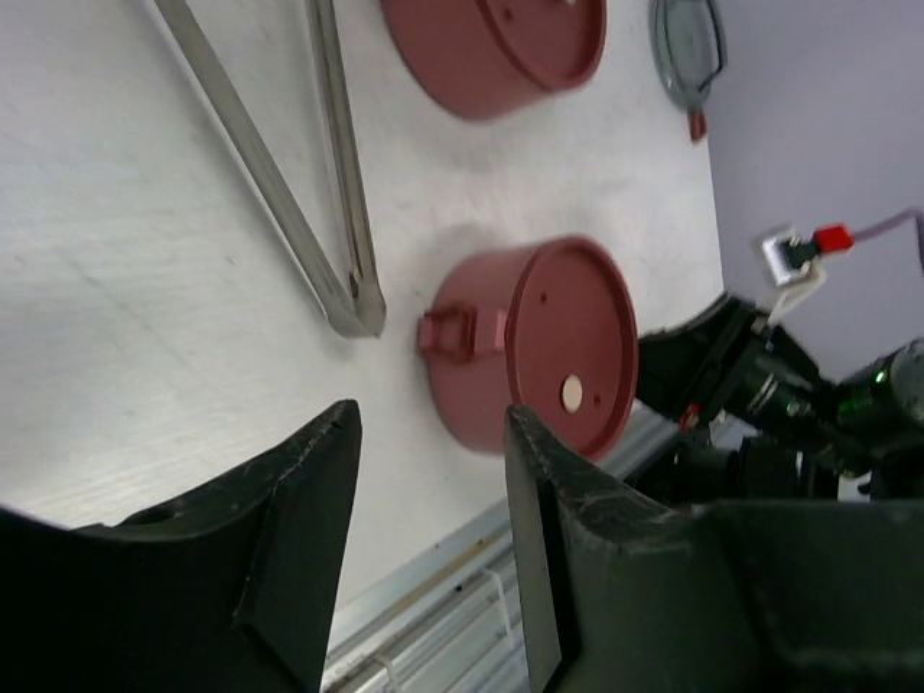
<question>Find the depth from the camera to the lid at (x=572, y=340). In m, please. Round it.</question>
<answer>0.37</answer>
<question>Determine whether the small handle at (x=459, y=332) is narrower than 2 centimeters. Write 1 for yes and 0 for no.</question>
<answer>0</answer>
